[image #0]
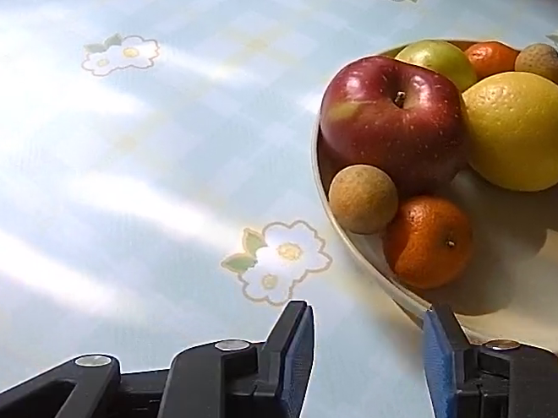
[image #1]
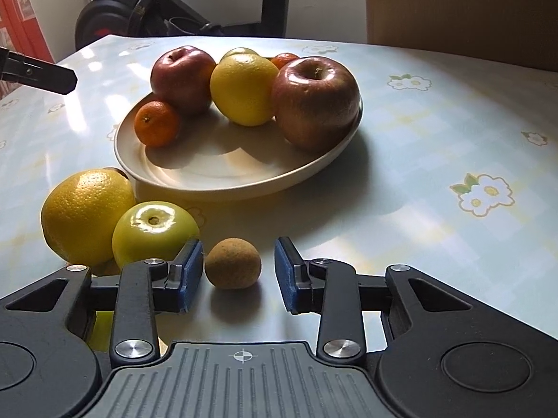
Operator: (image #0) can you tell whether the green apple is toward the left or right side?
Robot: right
